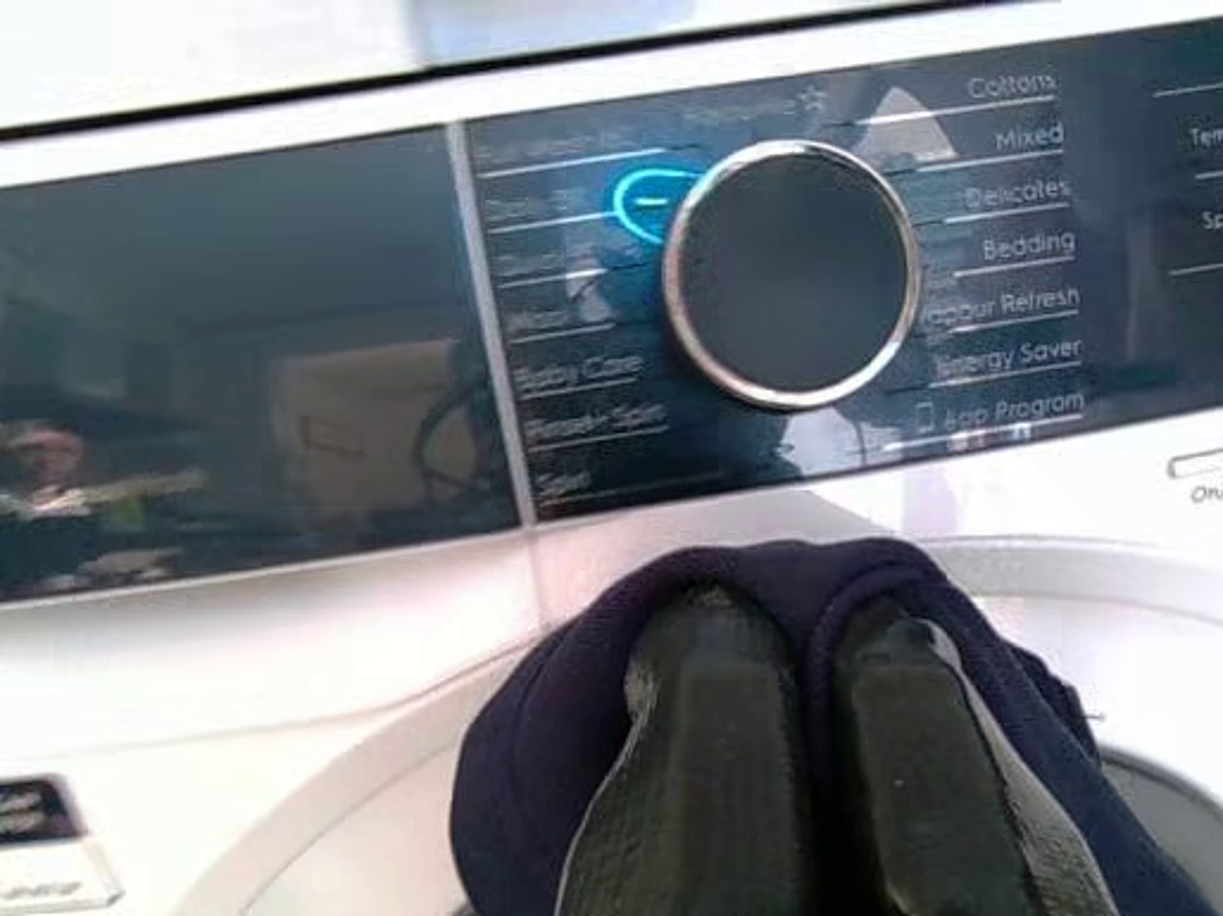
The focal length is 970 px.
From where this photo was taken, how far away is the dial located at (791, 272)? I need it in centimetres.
20.4 centimetres
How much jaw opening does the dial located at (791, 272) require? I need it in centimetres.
5.4 centimetres
